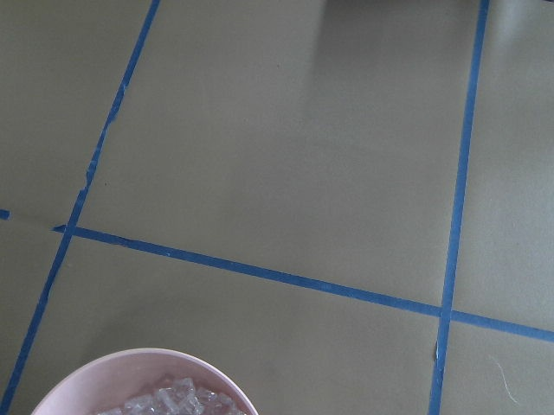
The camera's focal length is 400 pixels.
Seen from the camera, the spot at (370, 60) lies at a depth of 474 millimeters.
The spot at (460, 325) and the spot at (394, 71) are 290 millimeters apart.
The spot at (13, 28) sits 500 millimeters from the camera.
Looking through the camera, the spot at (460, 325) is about 396 millimeters away.
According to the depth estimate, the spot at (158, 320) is 405 millimeters from the camera.
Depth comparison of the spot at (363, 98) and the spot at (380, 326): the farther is the spot at (363, 98).
